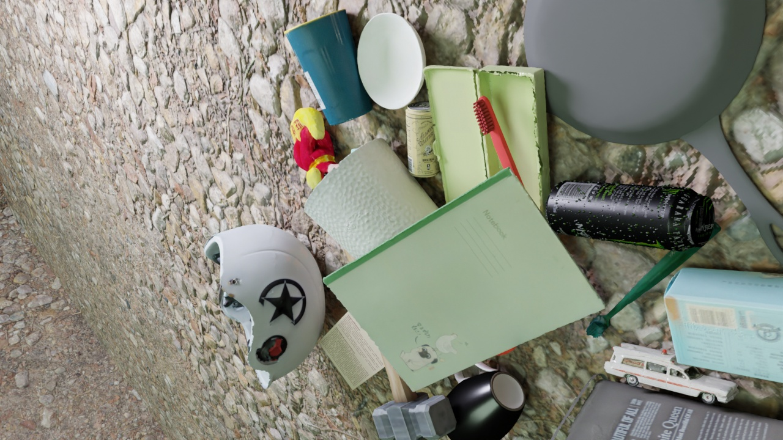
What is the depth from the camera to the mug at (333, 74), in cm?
67.9
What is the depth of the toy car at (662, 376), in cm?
54.6
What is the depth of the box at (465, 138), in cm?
58.5
